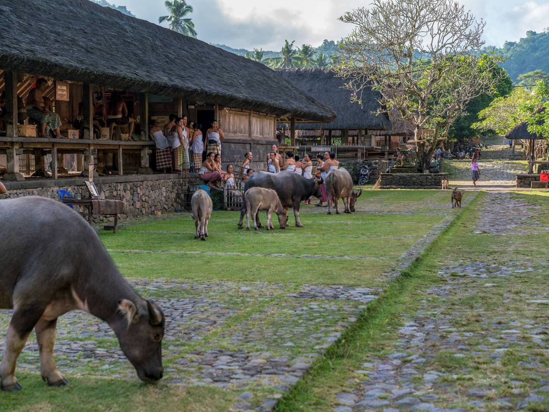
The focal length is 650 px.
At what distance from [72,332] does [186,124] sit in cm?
1444

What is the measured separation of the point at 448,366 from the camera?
4.78 meters

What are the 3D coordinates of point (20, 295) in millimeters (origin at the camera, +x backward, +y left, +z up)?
(-3945, 1546, -546)

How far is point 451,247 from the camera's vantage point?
1112 centimetres

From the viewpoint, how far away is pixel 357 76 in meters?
34.8

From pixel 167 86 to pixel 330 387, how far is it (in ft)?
40.2

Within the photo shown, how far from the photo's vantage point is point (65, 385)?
4223 millimetres

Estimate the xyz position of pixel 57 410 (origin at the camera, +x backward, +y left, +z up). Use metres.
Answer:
(-3.81, 1.27, -1.20)

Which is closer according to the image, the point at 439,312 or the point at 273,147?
the point at 439,312

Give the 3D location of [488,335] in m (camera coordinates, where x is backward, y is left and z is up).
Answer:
(-5.59, -1.82, -1.10)

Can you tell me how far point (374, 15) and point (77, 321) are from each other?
25.4 m

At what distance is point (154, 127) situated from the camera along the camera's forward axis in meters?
17.8

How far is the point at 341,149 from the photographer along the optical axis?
36.0m

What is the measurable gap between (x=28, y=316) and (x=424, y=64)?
37063 mm

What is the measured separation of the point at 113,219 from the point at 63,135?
234 cm

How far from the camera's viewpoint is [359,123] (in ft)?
118

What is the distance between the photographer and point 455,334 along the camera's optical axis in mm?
5610

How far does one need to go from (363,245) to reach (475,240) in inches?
93.7

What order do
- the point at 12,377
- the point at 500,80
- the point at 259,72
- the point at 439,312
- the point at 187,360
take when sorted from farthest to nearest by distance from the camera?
1. the point at 500,80
2. the point at 259,72
3. the point at 439,312
4. the point at 187,360
5. the point at 12,377

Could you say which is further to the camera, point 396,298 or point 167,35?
point 167,35

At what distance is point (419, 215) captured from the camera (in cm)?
1658

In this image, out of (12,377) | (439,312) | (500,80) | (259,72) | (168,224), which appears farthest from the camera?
(500,80)

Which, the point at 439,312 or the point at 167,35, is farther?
the point at 167,35
